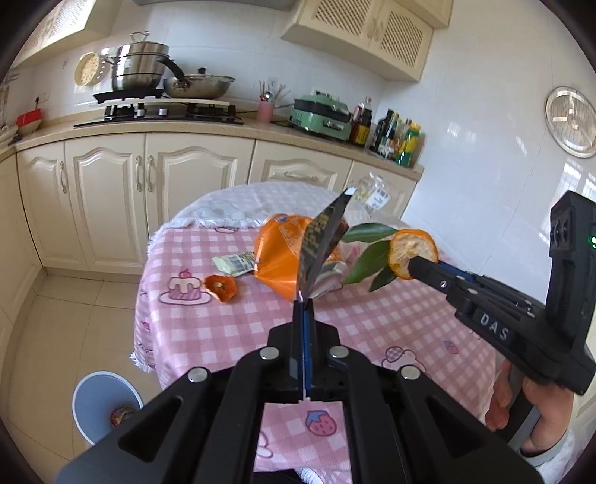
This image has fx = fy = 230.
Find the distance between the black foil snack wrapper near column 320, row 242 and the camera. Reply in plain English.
Somewhere near 10.7 centimeters.
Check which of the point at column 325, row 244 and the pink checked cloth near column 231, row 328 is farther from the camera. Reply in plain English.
The pink checked cloth near column 231, row 328, it's more distant.
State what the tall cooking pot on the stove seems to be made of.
It seems to be made of shiny metal, probably stainless steel.
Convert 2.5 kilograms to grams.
2,500 grams
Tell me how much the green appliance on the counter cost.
Can't tell from the photo.
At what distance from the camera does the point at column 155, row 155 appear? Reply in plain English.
Depth: 66.0 centimeters.
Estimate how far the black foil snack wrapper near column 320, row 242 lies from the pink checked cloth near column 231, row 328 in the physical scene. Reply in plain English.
roughly 13.7 centimeters
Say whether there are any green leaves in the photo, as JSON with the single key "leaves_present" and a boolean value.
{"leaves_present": true}
